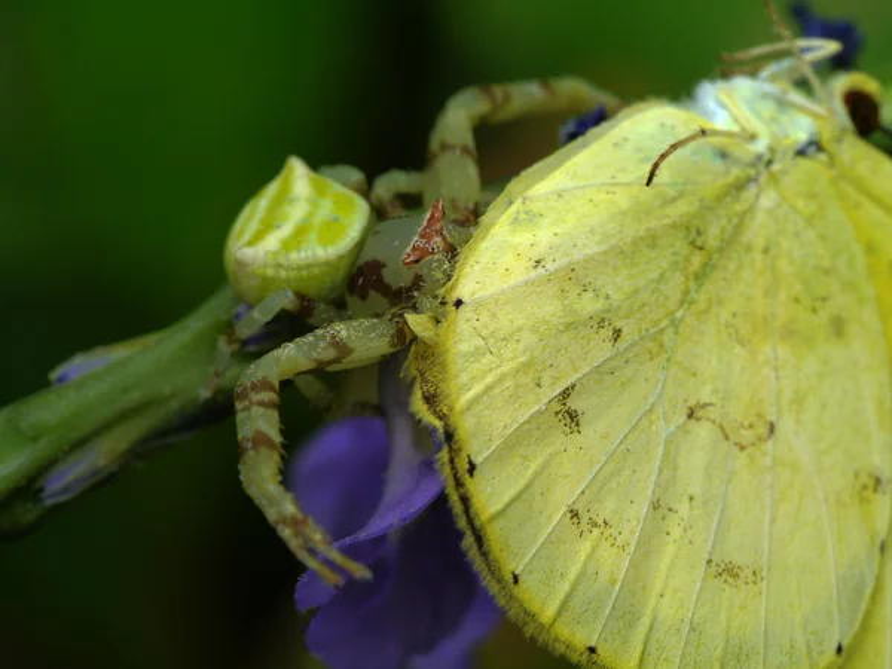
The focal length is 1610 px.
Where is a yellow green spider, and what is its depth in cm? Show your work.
Position in the image: (362, 274)
Endpoints: (241, 474), (482, 86)
Span in pixels = sqrt((482 - 241)**2 + (474 - 86)**2) = 457 px
Real span ~ 1.4 cm
Distance = focal length * real span / span in pixels = 1610 * 1.4 / 457 = 4.9 cm
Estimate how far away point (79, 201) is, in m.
0.066
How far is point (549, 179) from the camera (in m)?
0.048
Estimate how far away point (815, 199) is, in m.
0.051
